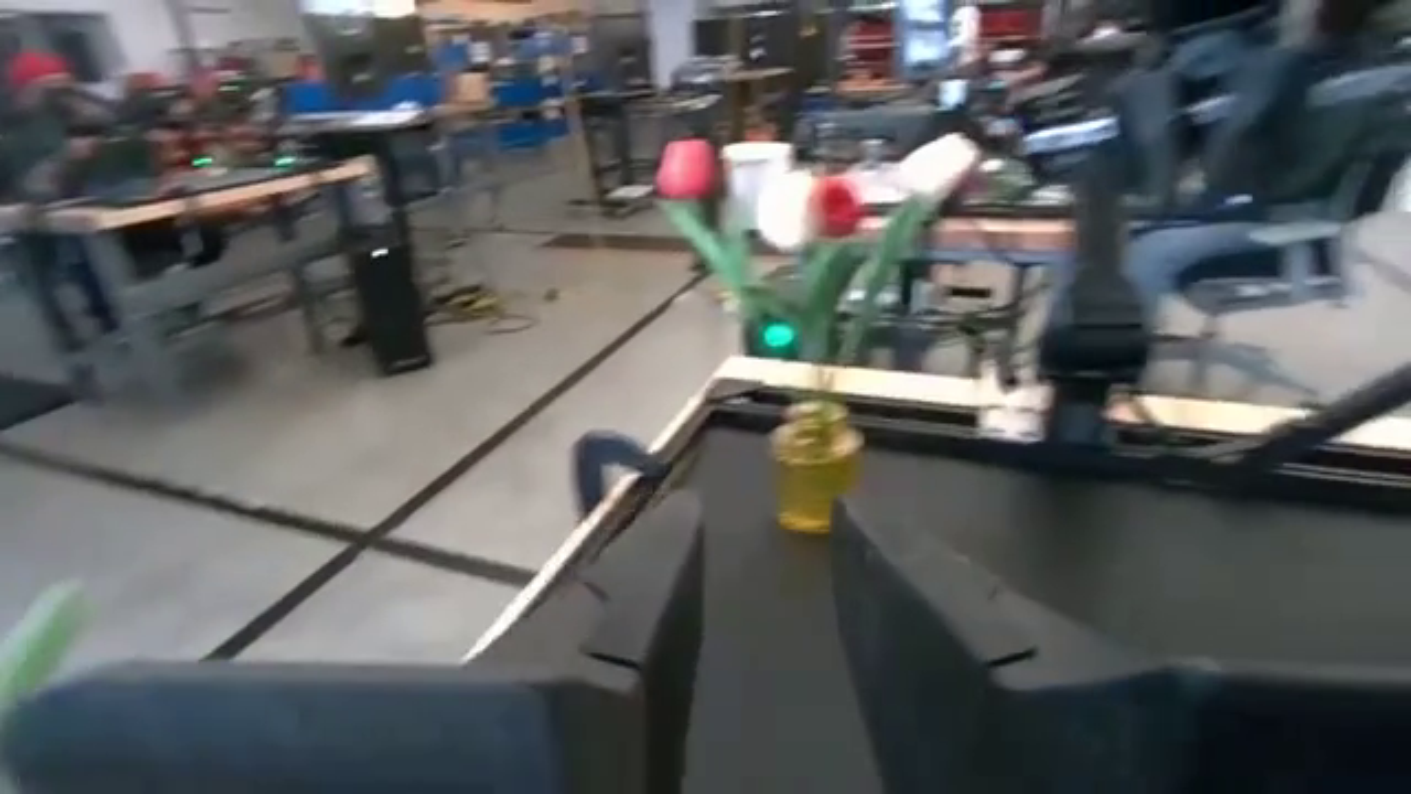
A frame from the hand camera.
How wide is the yellow vase seen at (816, 440), for grasping purposes, in metres? Leave out the unit.

0.064

How wide does the hand have to open to take the red tulip seen at (688, 168), in metres? Leave out the unit.

0.044

I'd like the real length of the yellow vase seen at (816, 440), please. [metres] Leave out the unit.

0.110

